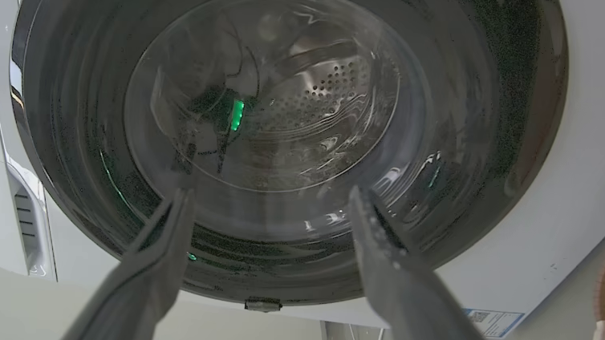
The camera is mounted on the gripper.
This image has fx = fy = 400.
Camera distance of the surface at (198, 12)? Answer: about 31 cm
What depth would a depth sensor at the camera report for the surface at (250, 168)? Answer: about 48 cm
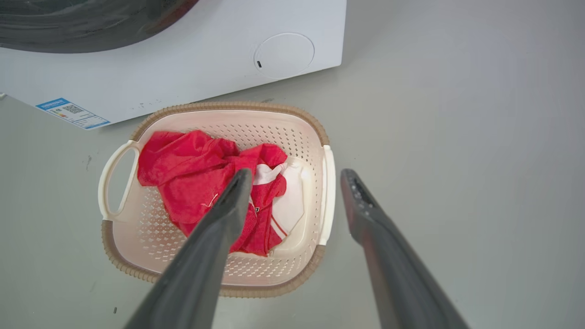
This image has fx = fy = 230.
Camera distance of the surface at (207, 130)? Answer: about 40 cm
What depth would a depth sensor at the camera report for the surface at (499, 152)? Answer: about 40 cm
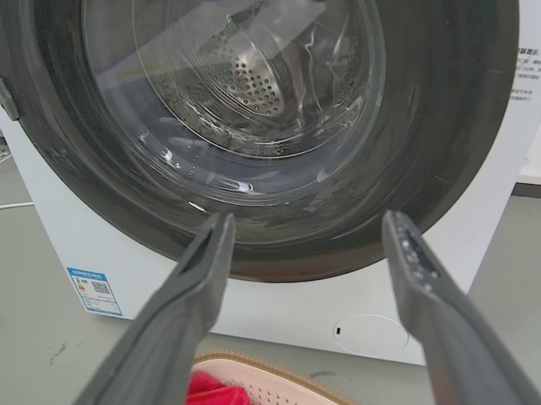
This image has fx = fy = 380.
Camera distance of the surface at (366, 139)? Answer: about 37 cm
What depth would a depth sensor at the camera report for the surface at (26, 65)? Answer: about 40 cm
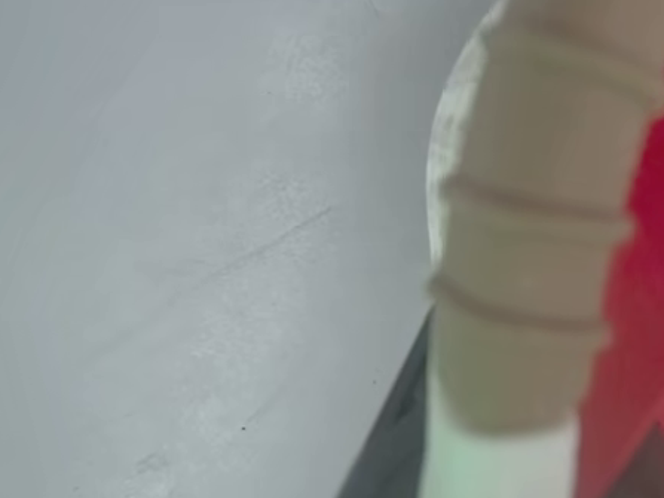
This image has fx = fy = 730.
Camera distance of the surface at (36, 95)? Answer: about 37 cm
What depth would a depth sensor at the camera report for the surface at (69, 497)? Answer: about 41 cm
